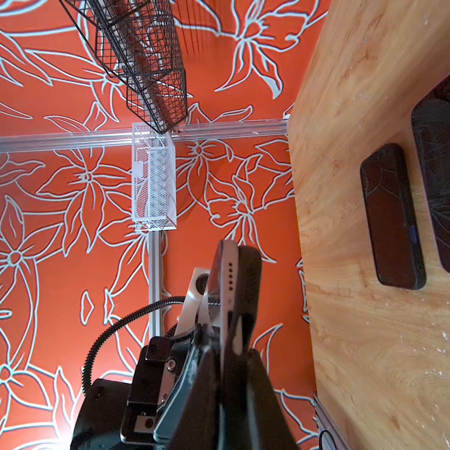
Q1. Check the distance from my fingertips to the small black phone at (384,172). Give it in centimetres.
A1. 28.3

